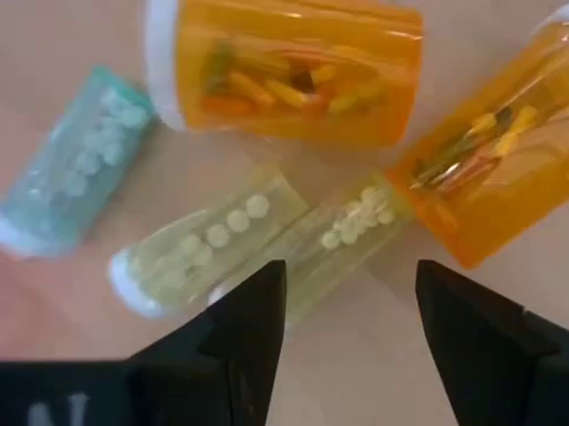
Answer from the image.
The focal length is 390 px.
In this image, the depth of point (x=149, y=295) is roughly 5 inches.
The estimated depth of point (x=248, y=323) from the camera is 3 inches.
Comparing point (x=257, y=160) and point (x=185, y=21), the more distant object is point (x=257, y=160).
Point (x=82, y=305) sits 6 inches from the camera.
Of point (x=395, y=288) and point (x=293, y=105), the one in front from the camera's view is point (x=293, y=105).
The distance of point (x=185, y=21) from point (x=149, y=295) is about 3 inches.
